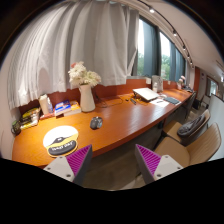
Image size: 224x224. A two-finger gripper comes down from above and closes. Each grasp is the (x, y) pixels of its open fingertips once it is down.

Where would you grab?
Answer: [[88, 124], [101, 127]]

